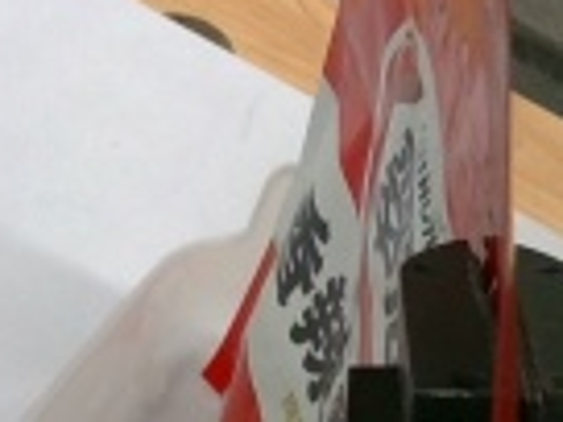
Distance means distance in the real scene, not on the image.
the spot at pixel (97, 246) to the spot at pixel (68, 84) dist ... 7.8 centimetres
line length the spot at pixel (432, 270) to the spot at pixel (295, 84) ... 32.4 centimetres
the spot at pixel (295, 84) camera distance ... 42.0 centimetres
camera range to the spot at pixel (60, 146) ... 35.3 centimetres
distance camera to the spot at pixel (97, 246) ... 32.9 centimetres
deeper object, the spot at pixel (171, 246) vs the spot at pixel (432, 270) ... the spot at pixel (171, 246)
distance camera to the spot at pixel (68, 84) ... 37.1 centimetres
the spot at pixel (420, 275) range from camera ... 10.3 centimetres
